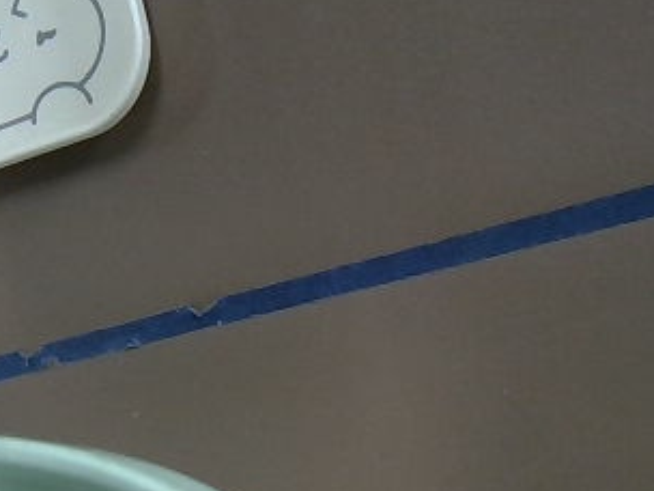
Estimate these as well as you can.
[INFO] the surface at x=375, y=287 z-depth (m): 0.346
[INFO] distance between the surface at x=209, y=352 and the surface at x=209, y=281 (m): 0.026
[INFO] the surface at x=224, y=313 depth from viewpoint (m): 0.369
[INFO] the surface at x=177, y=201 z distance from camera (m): 0.375
